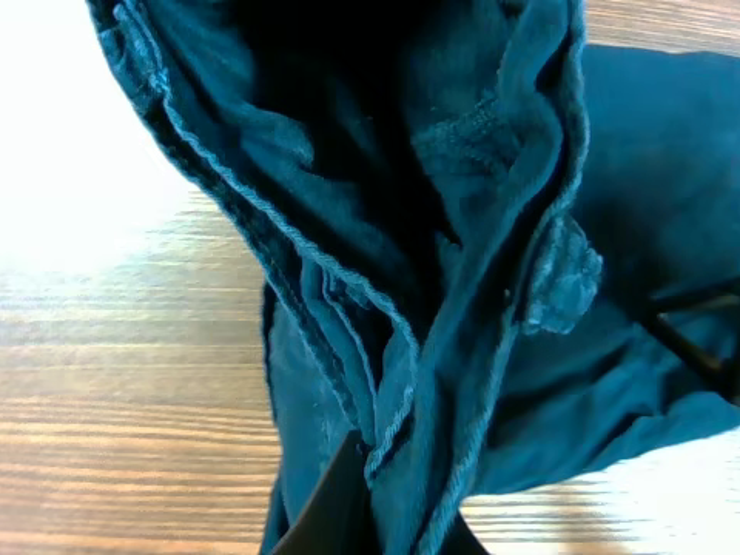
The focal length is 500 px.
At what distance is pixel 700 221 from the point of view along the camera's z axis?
31.4 cm

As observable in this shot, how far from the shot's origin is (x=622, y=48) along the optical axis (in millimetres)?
287

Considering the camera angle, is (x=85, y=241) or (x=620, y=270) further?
(x=620, y=270)

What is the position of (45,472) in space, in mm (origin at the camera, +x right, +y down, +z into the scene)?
(-198, 120, 310)

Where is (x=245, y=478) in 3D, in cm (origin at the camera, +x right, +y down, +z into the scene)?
(-7.9, 12.9, 32.1)

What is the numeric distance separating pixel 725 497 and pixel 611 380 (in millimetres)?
143

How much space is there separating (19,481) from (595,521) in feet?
1.253

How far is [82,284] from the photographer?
29.0 centimetres

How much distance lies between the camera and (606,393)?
32.5cm

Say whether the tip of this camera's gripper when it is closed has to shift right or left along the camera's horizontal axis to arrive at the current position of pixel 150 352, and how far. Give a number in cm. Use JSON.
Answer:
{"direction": "left", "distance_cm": 13.3}

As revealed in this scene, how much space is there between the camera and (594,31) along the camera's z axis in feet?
0.934

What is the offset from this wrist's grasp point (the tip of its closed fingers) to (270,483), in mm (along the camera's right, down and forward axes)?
(-66, 99, 228)

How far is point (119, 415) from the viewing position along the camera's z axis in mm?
307

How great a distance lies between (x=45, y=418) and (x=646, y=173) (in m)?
0.397

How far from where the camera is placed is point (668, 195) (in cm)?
30.9

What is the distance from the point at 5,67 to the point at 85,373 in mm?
172

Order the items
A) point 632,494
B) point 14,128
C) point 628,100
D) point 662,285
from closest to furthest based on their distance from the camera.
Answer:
point 14,128, point 628,100, point 662,285, point 632,494

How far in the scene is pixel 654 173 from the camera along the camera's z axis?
0.306 meters

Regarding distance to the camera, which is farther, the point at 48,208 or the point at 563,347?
the point at 563,347

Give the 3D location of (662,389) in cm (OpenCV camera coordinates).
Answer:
(19.9, 7.6, 33.1)

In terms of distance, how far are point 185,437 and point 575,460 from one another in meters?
0.256

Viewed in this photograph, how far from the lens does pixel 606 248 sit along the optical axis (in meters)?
0.311

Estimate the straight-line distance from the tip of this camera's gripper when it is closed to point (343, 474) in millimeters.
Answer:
22

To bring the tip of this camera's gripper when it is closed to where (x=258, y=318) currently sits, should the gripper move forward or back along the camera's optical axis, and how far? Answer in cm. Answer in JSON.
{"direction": "forward", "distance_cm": 20.7}

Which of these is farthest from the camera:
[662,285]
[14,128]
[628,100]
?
[662,285]

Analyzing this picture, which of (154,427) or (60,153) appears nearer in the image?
(60,153)

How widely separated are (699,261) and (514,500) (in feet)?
0.665
